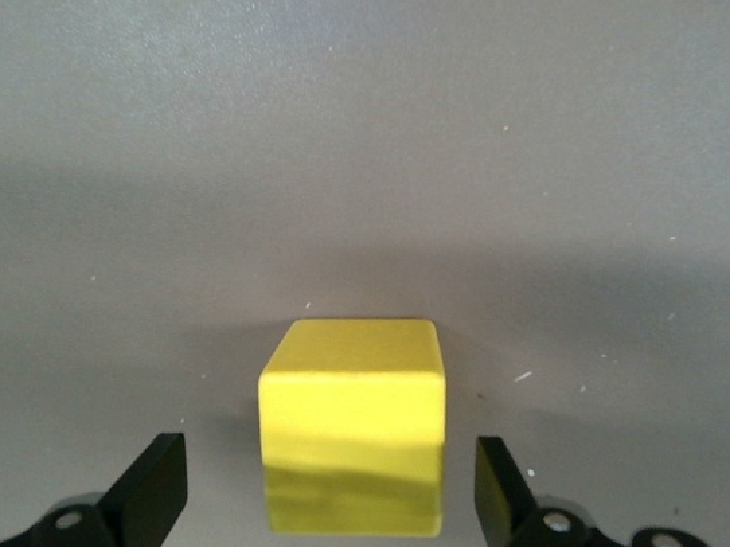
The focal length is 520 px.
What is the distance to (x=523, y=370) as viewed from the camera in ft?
0.60

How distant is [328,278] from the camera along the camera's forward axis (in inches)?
7.10

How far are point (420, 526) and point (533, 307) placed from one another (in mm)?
80

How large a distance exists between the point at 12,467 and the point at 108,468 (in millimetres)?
39

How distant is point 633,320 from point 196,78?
16.7 centimetres

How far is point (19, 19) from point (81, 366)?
0.12 meters

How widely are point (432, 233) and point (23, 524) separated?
200mm

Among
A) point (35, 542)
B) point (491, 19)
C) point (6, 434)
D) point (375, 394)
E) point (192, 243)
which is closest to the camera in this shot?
point (35, 542)

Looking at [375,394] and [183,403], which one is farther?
[183,403]

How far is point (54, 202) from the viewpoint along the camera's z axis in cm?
18.0

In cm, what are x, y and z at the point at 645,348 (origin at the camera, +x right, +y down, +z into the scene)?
(9.7, 2.6, 17.8)

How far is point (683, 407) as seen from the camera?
0.18 meters

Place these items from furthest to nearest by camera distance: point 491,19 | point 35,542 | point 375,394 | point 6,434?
1. point 6,434
2. point 491,19
3. point 375,394
4. point 35,542

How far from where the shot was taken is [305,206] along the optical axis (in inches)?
6.90

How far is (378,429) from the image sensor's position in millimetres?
133

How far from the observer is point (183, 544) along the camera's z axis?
20.8cm

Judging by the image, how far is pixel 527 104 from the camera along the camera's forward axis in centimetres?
16.4

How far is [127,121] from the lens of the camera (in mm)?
173

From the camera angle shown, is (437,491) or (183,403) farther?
(183,403)

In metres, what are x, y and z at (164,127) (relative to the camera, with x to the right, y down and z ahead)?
(-0.067, -0.049, 0.172)

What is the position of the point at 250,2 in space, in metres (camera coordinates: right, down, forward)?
(-0.036, -0.086, 0.162)

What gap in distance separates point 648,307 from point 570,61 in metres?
0.09
